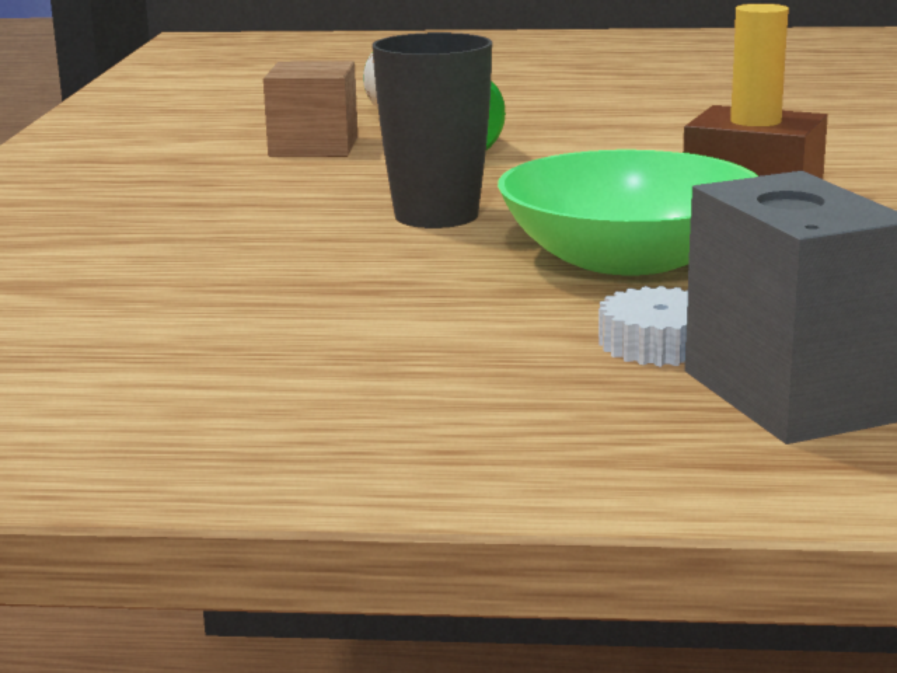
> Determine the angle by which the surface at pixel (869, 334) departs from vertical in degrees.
~0°
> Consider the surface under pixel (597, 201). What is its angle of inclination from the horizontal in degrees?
~47°
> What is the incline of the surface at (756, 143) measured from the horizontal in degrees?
~90°
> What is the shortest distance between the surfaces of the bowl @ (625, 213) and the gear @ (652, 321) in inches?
~1.3 inches
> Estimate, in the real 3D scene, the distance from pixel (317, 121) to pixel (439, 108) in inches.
~7.0 inches
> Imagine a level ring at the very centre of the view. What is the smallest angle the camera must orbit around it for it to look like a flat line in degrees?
~21°
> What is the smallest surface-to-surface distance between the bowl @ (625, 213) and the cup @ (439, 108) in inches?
~1.1 inches
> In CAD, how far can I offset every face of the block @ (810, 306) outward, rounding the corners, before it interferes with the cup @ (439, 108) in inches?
~8.2 inches
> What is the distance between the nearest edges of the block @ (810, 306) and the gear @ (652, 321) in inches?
~0.2 inches
